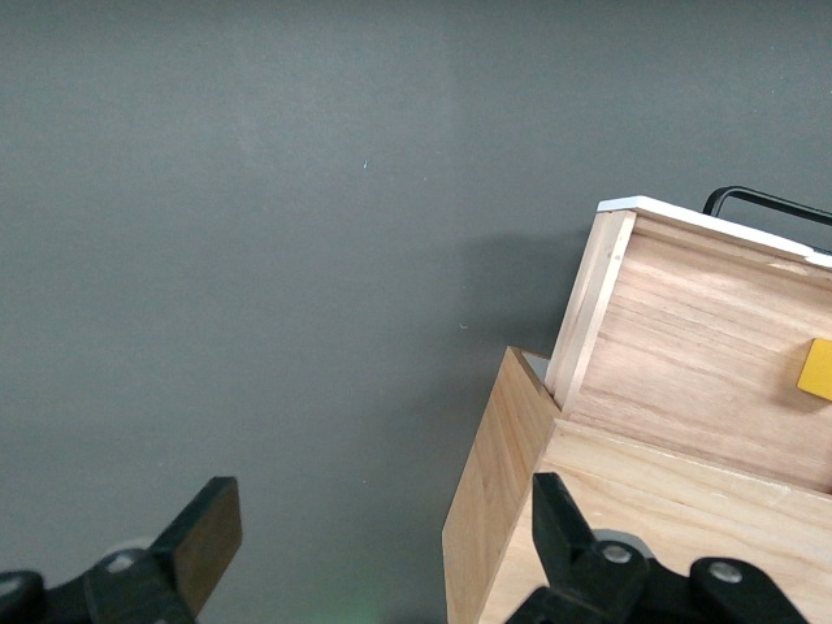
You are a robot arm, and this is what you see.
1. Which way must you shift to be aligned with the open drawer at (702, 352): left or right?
Right, I think.
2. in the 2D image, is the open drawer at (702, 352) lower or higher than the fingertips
In the 2D image, the open drawer at (702, 352) appears higher than the fingertips.
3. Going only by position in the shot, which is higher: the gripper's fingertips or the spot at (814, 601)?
In the shot, the gripper's fingertips appear higher than the spot at (814, 601).
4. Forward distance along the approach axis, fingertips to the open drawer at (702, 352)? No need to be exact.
The open drawer at (702, 352) is 28 cm ahead.
